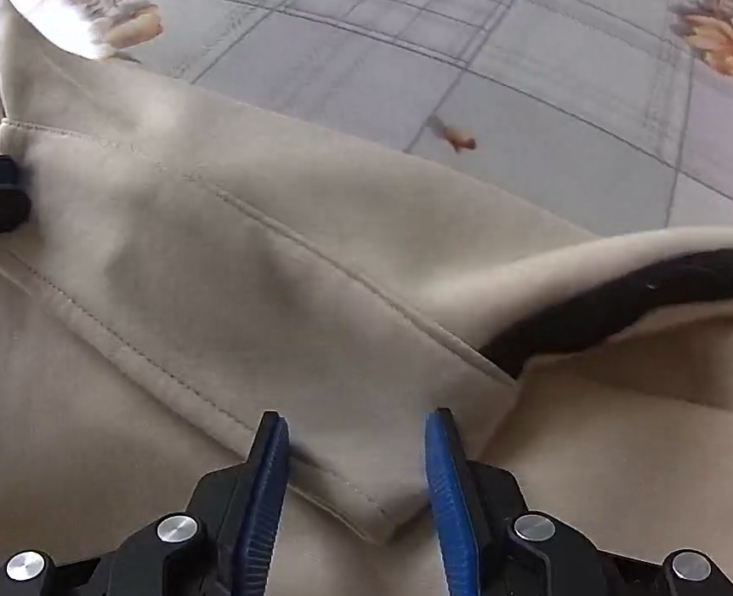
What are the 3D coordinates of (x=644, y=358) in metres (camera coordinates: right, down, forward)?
(0.077, 0.016, 0.130)

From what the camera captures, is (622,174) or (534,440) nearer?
(534,440)

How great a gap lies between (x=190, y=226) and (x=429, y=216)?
0.064m

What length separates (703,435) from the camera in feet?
0.384

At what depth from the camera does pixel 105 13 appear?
0.233 m

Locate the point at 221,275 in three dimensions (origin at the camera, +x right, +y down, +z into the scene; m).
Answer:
(-0.037, -0.006, 0.130)

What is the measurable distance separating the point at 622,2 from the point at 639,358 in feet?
0.729

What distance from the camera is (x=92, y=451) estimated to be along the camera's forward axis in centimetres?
12.5

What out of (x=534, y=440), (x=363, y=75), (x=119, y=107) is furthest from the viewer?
(x=363, y=75)

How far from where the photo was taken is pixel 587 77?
203 mm

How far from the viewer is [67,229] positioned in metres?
0.143

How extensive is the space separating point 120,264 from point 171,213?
0.021 meters

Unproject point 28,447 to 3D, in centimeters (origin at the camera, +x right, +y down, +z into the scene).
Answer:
(-9.8, 4.3, 12.4)

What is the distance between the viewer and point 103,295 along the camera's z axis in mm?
136

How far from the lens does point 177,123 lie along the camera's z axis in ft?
0.499

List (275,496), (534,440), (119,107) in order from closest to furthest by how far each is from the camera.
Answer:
(275,496) < (534,440) < (119,107)

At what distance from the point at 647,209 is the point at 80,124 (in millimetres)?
206

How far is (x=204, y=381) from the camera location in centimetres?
12.8

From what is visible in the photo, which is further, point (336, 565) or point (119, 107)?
point (119, 107)

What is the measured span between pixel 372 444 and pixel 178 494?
53 millimetres

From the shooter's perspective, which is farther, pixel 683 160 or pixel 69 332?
pixel 683 160

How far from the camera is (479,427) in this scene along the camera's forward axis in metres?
0.119

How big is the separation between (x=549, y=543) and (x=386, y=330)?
63mm
